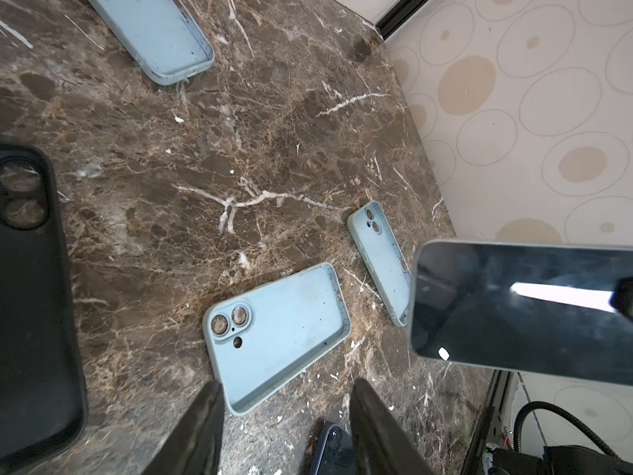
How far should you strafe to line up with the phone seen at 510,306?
right: 127 millimeters

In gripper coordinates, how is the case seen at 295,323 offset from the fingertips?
right: 11 millimeters, then down: 84 millimeters, then forward: 127 millimeters

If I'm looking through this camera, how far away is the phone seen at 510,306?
approximately 151 millimeters

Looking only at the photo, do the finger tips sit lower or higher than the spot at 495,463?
higher

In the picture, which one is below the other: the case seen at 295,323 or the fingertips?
the fingertips

